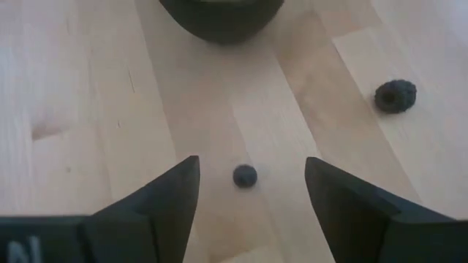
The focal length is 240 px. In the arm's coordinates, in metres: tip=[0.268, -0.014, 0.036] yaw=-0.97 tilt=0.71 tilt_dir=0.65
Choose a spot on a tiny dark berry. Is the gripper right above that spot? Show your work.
Tiny dark berry: pixel (245, 175)
Where the gripper would land: (252, 185)
Error right in the image ~ -0.005 m
Error up in the image ~ 0.006 m
Image right, in the arm's axes = (cos(yaw), sin(yaw)) = (cos(-0.97), sin(-0.97)) = (0.565, -0.825)
Image up, in the arm's axes = (-sin(yaw), cos(yaw)) = (0.825, 0.565)
Move = error right * image right + error up * image up = -0.005 * (0.565, -0.825) + 0.006 * (0.825, 0.565) = (0.002, 0.008) m
New position = tip + move = (0.268, -0.014) + (0.002, 0.008) = (0.270, -0.006) m
Distance to move = sqrt(0.002**2 + 0.008**2) = 0.008 m
Lined up (within 0.02 m)? 0.008 < 0.02, so yes
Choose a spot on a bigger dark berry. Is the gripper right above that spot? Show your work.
Bigger dark berry: pixel (395, 95)
Where the gripper would land: (252, 185)
Error right in the image ~ 0.098 m
Error up in the image ~ 0.058 m
Image right, in the arm's axes = (cos(yaw), sin(yaw)) = (cos(-0.97), sin(-0.97)) = (0.565, -0.825)
Image up, in the arm's axes = (-sin(yaw), cos(yaw)) = (0.825, 0.565)
Move = error right * image right + error up * image up = 0.098 * (0.565, -0.825) + 0.058 * (0.825, 0.565) = (0.103, -0.048) m
New position = tip + move = (0.268, -0.014) + (0.103, -0.048) = (0.371, -0.062) m
Distance to move = sqrt(0.103**2 + (-0.048)**2) = 0.114 m
Lined up (within 0.02 m)? 0.114 >= 0.02, so no
